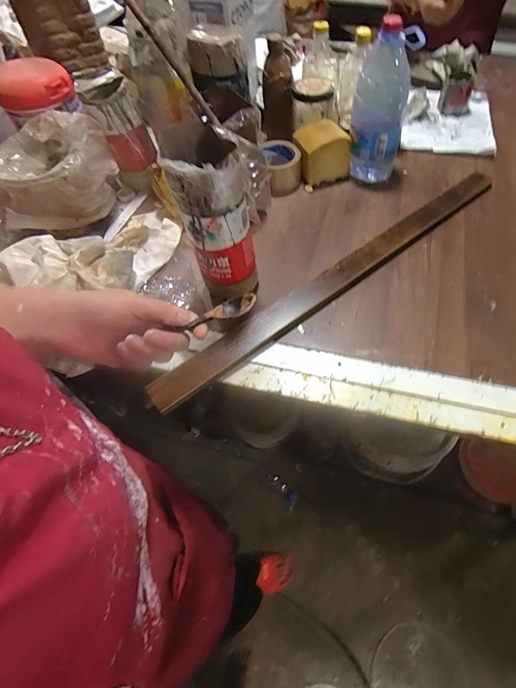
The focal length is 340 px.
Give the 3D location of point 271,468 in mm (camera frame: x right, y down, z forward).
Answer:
(63, 440, 1242)

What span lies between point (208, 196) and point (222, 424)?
106.0cm

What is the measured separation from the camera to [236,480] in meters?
1.245

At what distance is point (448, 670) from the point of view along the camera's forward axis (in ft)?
3.081

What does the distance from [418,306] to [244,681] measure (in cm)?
113.5

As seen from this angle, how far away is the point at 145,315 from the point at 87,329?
1.91 inches

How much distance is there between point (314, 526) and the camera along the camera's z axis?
3.703 ft

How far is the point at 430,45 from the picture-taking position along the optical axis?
38.07 inches

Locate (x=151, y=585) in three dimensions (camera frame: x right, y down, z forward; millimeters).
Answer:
(-80, 192, 296)

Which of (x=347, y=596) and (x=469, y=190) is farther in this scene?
(x=347, y=596)

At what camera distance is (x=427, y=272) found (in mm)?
546

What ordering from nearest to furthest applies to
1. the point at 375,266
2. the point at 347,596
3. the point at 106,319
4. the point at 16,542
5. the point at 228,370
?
the point at 16,542, the point at 106,319, the point at 228,370, the point at 375,266, the point at 347,596

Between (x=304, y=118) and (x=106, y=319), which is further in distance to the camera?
(x=304, y=118)

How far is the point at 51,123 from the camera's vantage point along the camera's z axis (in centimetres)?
62.4

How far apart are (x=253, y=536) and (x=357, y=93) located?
4.044ft

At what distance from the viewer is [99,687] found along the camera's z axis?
0.196 meters

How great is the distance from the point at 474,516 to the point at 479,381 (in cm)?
88.9

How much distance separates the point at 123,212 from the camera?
73.0 cm

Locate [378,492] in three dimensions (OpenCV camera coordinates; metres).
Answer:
(0.420, 0.502, 1.133)

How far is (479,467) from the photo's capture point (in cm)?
96.1

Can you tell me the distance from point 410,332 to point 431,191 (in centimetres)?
37.1

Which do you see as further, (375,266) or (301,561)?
(301,561)

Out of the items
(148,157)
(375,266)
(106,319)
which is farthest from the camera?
(148,157)
